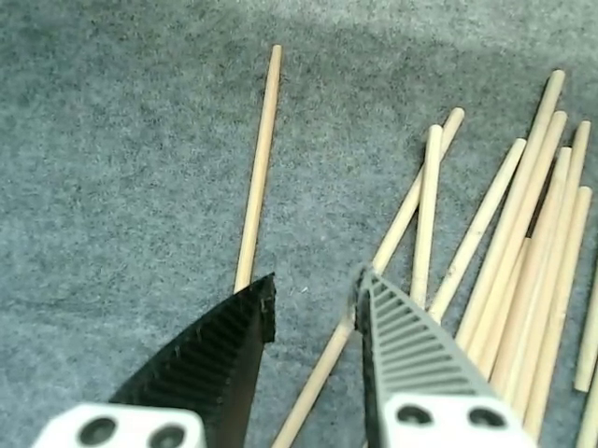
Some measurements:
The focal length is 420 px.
Q1. Kindly provide the distance between the bench located at (113, 140) and point (539, 37). Roughly is fine.
A1. 0.18 m

Q2. the camera and the bench located at (113, 140) more than 0.3 m apart? Answer yes or no.
A2. No

Q3. Which one is more distant from the lens: point (504, 63) or point (410, 338)?
A3. Point (504, 63)

Q4. Checking: how far is point (539, 37) from my camera right now? Roughly is fine.
A4. 0.18 m

Q5. What distance is point (278, 212) from the camera at? Roughly is fine.
A5. 0.17 m

